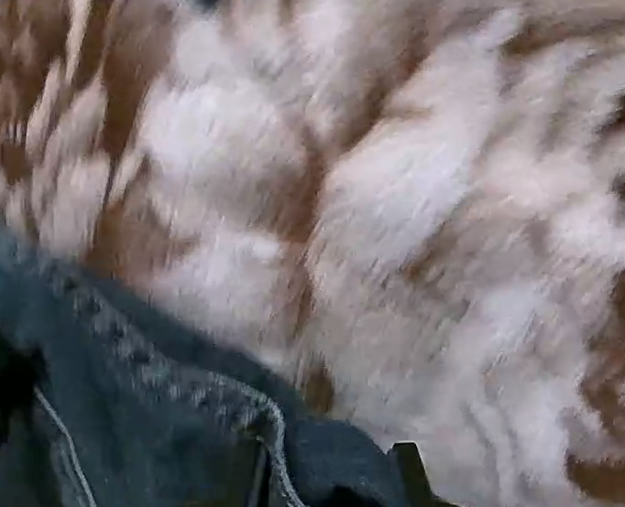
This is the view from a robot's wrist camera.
**So how far away from us is pixel (177, 474) in this picture (centimetres)? Format: JSON**
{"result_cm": 13.3}

**Guess how far pixel (19, 159) is from the lens. Answer in centimetres. Format: JSON**
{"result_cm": 17.5}

**How far back from the lens is pixel (36, 283) (centimetres)? Format: JSON**
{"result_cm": 15.3}

**At what distance from the camera does pixel (338, 149) appear (centimetres)? Format: JSON**
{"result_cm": 12.5}

**Camera-to-pixel (378, 100) range (centimetres)? Format: JSON**
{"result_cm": 12.0}

